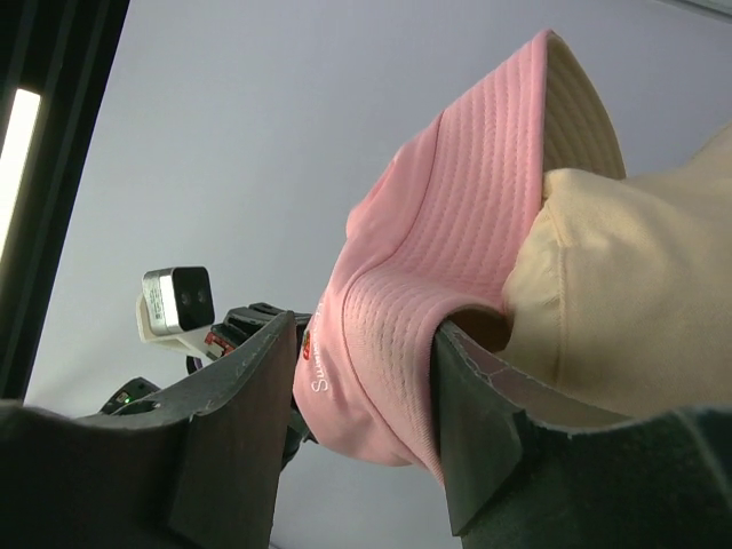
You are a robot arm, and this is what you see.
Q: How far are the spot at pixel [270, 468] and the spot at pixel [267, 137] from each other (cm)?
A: ~63.9 centimetres
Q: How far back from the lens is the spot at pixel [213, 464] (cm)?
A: 6.6 centimetres, roughly.
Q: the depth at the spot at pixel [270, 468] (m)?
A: It's about 0.106 metres away.
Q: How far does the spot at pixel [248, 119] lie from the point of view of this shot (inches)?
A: Somewhere near 26.7 inches.
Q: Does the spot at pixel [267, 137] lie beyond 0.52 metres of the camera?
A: Yes.
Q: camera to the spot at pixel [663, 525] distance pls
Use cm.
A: About 3.8 centimetres.
